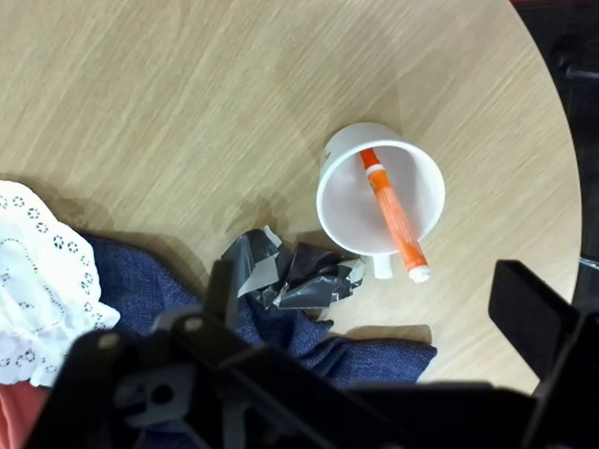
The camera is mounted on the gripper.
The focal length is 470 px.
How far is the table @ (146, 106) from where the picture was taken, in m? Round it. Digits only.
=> 0.40
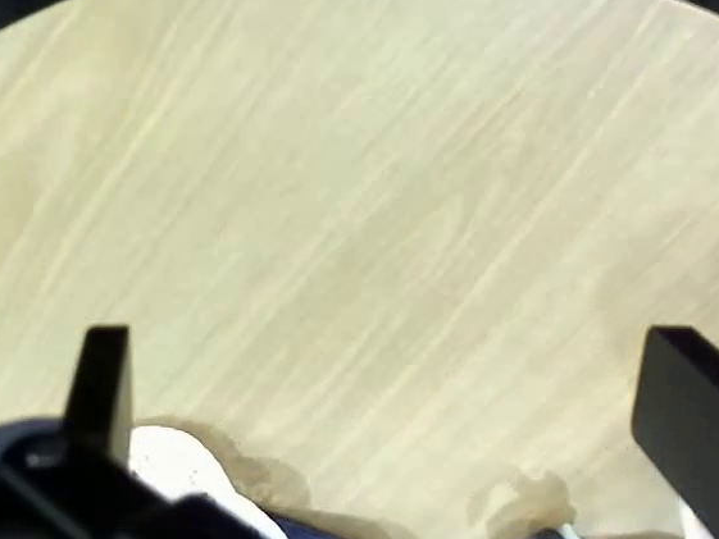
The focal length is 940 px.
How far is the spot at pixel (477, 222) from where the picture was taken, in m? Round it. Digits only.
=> 0.54
